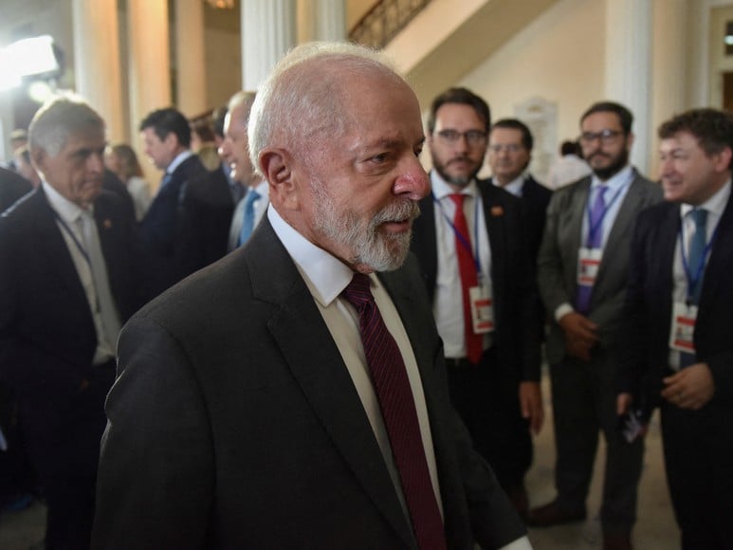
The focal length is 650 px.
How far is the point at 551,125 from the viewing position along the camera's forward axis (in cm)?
1006

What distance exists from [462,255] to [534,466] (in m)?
1.91

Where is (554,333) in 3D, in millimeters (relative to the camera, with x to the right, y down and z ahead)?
(888, 276, 3089)

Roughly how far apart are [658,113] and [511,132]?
200 inches

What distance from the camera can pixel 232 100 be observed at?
8.69 ft

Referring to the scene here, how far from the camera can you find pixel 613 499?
2.81 m

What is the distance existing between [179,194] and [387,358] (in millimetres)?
2805

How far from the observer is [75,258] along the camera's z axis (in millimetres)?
2266

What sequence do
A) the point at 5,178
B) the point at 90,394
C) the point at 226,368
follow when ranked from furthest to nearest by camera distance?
the point at 5,178
the point at 90,394
the point at 226,368

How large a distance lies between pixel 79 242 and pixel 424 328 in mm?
1511

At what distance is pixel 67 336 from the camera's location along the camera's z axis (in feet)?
7.01

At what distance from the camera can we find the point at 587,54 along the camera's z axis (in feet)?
31.5

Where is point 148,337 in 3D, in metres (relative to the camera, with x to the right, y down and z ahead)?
(-0.29, 0.08, 0.88)

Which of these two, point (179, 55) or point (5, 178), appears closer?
point (5, 178)

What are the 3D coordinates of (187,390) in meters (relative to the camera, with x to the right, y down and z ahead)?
(-0.23, 0.15, 0.86)

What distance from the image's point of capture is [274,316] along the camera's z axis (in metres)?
0.96

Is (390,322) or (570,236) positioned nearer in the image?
(390,322)

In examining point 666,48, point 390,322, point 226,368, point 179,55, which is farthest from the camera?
point 179,55

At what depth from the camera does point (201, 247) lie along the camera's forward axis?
2.89m

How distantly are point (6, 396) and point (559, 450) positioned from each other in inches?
94.4

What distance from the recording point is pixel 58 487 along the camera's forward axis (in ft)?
7.05

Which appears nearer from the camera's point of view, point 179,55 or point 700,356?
point 700,356

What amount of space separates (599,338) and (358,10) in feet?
37.5
